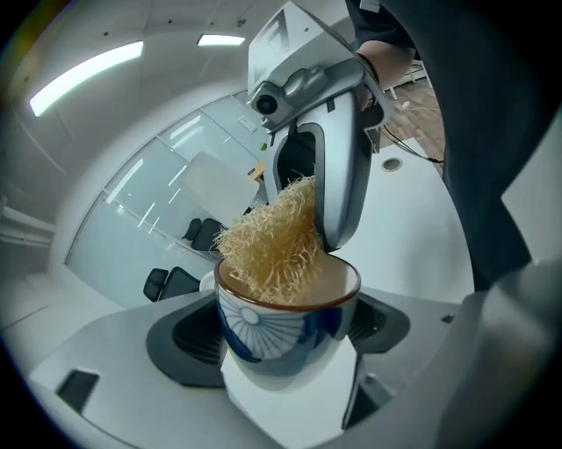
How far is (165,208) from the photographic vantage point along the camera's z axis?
1.453 metres

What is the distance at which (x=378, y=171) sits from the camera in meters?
0.353

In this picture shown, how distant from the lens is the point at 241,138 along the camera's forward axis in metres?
2.520

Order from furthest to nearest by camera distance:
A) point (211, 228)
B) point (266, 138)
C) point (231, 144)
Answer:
point (266, 138) > point (231, 144) > point (211, 228)

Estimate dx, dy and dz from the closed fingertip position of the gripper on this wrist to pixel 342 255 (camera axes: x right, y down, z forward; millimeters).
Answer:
(138, 27, 199)

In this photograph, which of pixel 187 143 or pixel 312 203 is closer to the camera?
pixel 312 203

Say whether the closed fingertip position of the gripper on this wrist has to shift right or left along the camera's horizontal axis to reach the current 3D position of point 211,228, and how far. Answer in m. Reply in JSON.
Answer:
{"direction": "left", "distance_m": 0.924}

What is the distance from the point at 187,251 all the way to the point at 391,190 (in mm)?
2134

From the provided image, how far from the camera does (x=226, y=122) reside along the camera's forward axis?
227.6 centimetres

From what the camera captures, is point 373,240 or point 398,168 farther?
point 398,168

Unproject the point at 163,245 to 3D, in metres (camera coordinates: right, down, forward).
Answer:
(-1.566, 0.297, 1.384)

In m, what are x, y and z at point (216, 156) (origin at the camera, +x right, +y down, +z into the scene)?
(-1.190, -1.199, 2.077)

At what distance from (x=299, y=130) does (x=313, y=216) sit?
6.9cm

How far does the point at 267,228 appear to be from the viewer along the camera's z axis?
0.062m

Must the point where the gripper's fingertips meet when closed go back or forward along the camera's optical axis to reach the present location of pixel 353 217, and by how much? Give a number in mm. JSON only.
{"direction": "back", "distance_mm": 40}

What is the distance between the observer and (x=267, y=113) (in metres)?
0.093

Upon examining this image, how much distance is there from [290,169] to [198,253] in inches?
80.95

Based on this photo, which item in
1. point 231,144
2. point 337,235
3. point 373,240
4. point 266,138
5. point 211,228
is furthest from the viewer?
point 266,138

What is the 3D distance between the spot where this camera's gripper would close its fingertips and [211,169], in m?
0.297

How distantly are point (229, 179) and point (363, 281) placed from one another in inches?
14.83

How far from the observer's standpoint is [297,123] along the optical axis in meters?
0.091

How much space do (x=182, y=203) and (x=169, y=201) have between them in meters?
0.187

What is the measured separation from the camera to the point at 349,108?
5.4 centimetres

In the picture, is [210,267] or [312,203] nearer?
[312,203]

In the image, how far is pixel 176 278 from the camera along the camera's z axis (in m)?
1.106

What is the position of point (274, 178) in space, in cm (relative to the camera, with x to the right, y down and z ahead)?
(-0.8, -4.2, 11.9)

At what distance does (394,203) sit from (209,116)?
3236 mm
